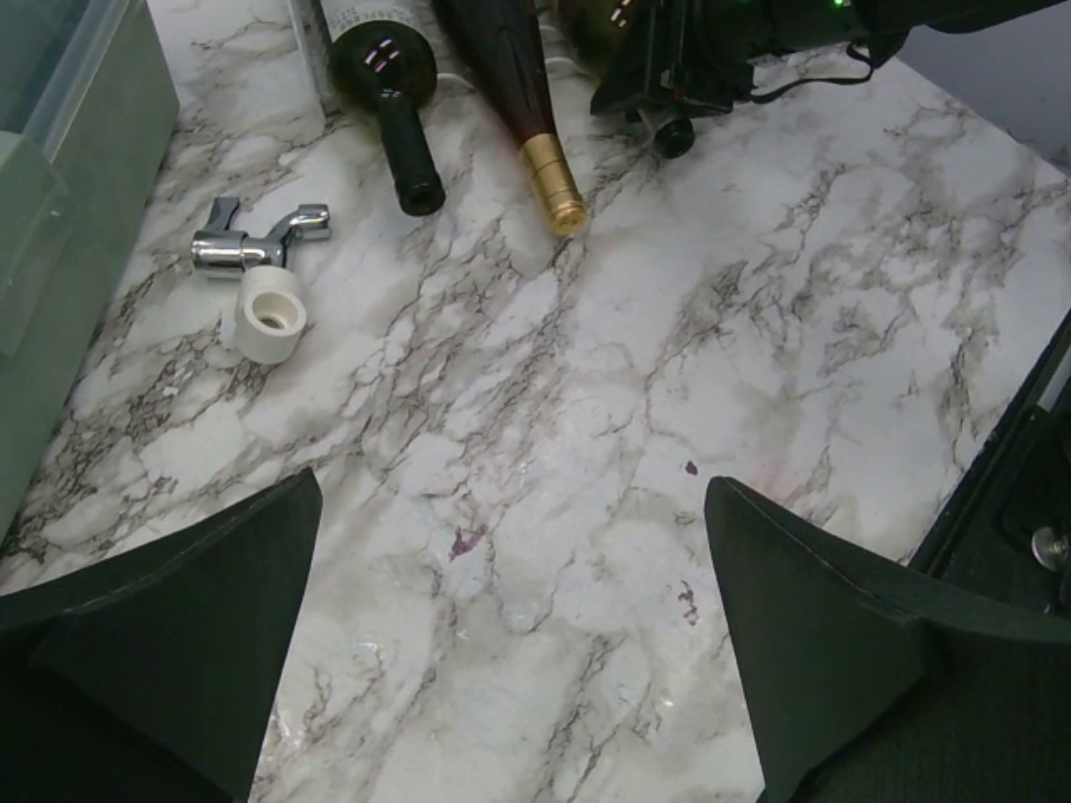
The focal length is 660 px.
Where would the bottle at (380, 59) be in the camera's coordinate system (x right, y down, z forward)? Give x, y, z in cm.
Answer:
(-10.3, -22.5, 41.9)
